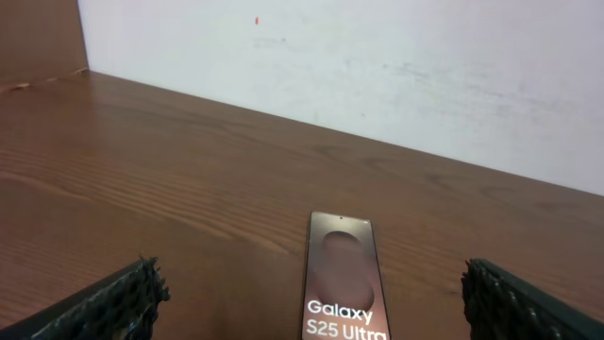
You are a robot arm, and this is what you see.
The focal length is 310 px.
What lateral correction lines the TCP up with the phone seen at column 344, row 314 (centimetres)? right: 3.5 cm
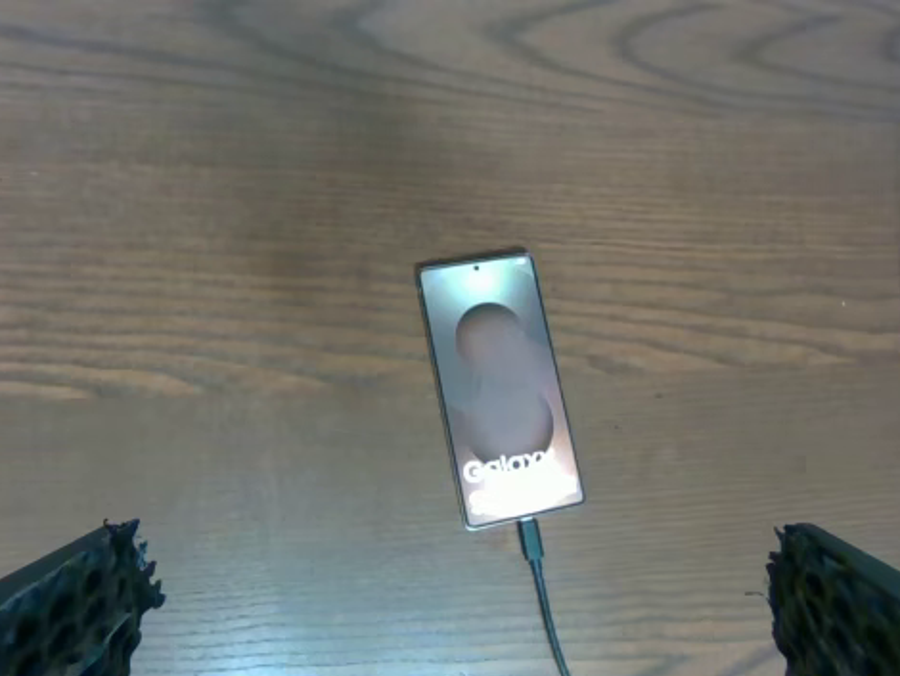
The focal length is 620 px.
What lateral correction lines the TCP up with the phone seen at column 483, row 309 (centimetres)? right: 2.5 cm
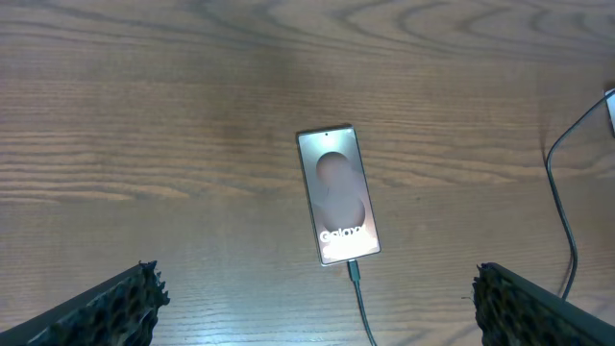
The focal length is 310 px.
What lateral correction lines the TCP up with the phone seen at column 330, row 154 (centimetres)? right: 2.5 cm
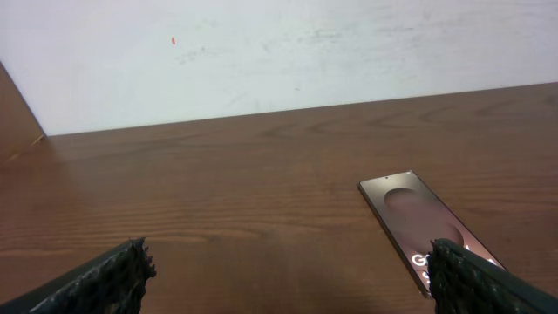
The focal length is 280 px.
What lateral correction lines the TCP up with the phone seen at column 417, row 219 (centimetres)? right: 14.7 cm
